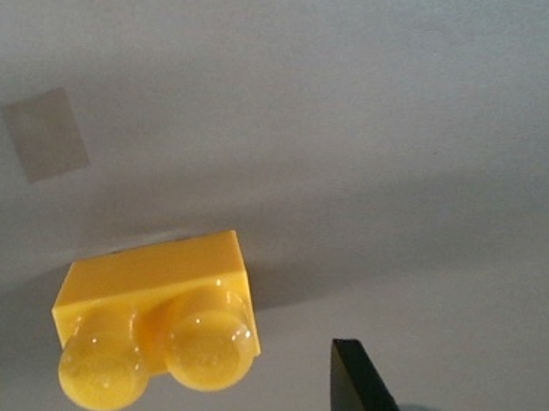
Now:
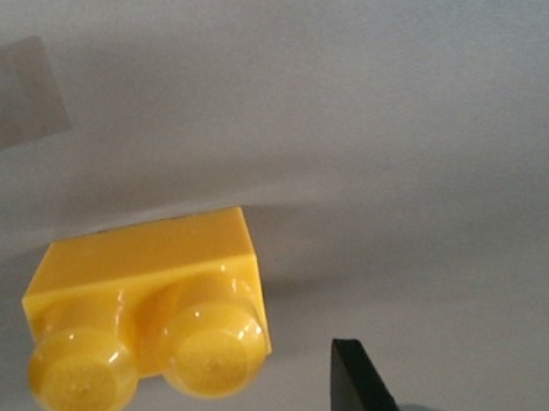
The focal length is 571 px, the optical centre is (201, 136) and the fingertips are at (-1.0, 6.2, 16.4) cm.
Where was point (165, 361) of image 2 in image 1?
[171, 360]
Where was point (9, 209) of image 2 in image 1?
[37, 233]
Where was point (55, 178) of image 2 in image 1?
[76, 206]
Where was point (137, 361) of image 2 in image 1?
[148, 361]
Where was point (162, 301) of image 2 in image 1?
[168, 310]
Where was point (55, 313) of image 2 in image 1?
[79, 321]
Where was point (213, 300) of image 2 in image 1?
[211, 309]
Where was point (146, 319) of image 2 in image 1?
[155, 325]
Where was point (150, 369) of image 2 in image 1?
[159, 367]
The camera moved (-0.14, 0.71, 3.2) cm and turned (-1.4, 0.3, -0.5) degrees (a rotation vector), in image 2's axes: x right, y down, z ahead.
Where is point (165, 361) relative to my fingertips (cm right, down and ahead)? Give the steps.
In image 1: (171, 360)
Lens distortion: small
Corrected for the turn = (171, 360) rotated by (1.4, -0.3, 0.5) degrees = (166, 344)
Shift in y = 344 - 361 = -17 px
Pixels from centre = 344 - 136 = 208 px
Depth = (focal length * move down - pixels from centre * move ahead) / shift = (571 * 0.71 - 208 * 3.2) / (-17) = (405.41 - 665.6) / (-17) = -260.19 / (-17) = 15.3 cm
Right of the camera = (x - centre x) * depth / focal length = (165 - 201) * 15.3 / 571 = -1.0 cm
Down from the camera = (y - centre y) * depth / focal length = (361 - 136) * 15.3 / 571 = 6.0 cm
From the fingertips = (right, down, depth) - fingertips = (-1.0, 6.0, 15.3) - (-1.0, 6.2, 16.4) = (0.0, -0.2, -1.1) cm
Between the fingers? yes
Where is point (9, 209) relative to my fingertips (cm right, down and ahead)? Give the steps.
In image 1: (37, 233)
Lens distortion: small
Corrected for the turn = (37, 233) rotated by (1.4, -0.3, 0.5) degrees = (34, 217)
Shift in x = 34 - 9 = 25 px
Pixels from centre = 34 - 201 = -167 px
Depth = (focal length * move right - pixels from centre * move ahead) / shift = (571 * (-0.14) - (-167) * 3.2) / 25 = (-79.94 - (-534.4)) / 25 = 454.46 / 25 = 18.2 cm
Right of the camera = (x - centre x) * depth / focal length = (9 - 201) * 18.2 / 571 = -6.1 cm
Down from the camera = (y - centre y) * depth / focal length = (209 - 136) * 18.2 / 571 = 2.3 cm
From the fingertips = (right, down, depth) - fingertips = (-6.1, 2.3, 18.2) - (-1.0, 6.2, 16.4) = (-5.1, -3.9, 1.8) cm
Between the fingers? no
